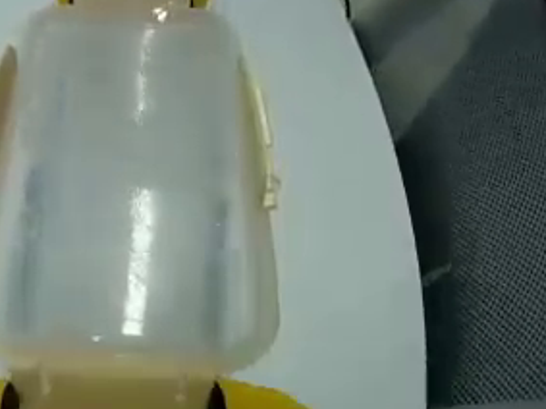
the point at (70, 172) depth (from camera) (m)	0.177
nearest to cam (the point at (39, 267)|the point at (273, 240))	point at (39, 267)
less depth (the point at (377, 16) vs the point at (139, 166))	point at (139, 166)
